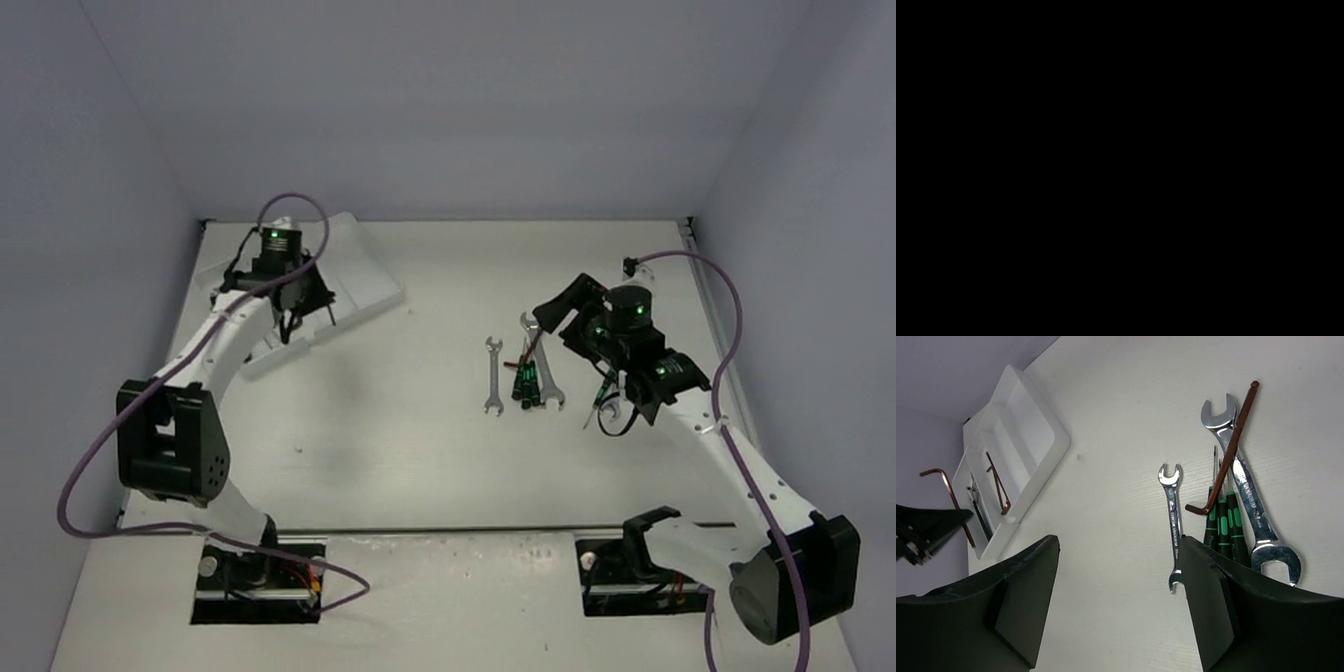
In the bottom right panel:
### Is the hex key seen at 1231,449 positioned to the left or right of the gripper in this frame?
right

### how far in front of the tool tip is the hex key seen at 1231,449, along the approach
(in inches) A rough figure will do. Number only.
6

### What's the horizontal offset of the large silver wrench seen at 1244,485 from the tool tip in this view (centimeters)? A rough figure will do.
14 to the right

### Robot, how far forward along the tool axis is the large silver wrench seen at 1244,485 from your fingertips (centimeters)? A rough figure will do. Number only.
13

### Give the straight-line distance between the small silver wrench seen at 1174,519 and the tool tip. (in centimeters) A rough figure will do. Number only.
21

